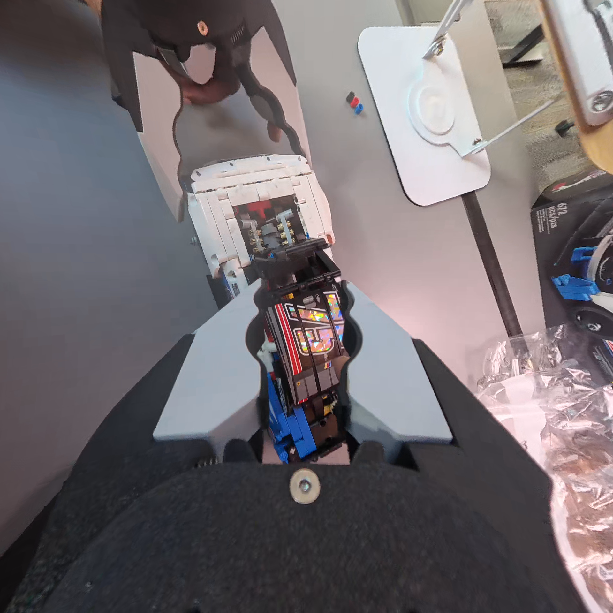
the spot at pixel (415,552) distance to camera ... 4.2 centimeters
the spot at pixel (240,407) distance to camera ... 6.8 centimeters
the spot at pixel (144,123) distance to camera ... 16.9 centimeters
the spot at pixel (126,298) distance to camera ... 22.3 centimeters
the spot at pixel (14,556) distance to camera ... 18.0 centimeters
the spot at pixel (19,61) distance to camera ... 20.4 centimeters
